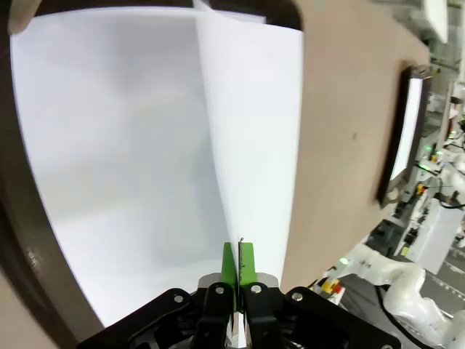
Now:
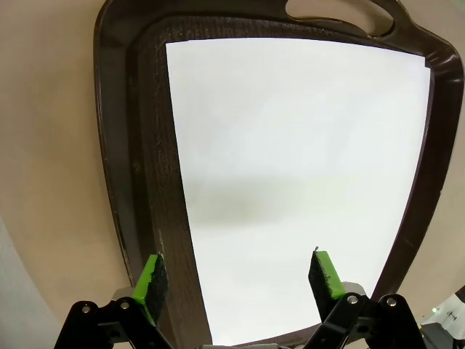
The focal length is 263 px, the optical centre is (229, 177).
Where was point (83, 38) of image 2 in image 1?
out of view
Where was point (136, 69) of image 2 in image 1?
out of view
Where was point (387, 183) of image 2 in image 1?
[228, 133]
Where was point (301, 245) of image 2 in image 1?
[147, 204]
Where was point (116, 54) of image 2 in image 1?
out of view
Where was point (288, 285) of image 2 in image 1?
[150, 249]
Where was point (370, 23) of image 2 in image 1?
out of view
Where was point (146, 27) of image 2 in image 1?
out of view
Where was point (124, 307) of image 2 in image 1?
on the gripper
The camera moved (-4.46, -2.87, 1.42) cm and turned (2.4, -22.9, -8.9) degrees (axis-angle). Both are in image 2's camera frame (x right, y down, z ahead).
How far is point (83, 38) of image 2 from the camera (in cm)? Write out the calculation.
Match in image 1: out of view, so can't triangulate
Depth by eye: about 12.3 cm
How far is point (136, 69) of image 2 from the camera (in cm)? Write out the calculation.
Match in image 1: out of view, so can't triangulate
Depth by eye: about 13.1 cm
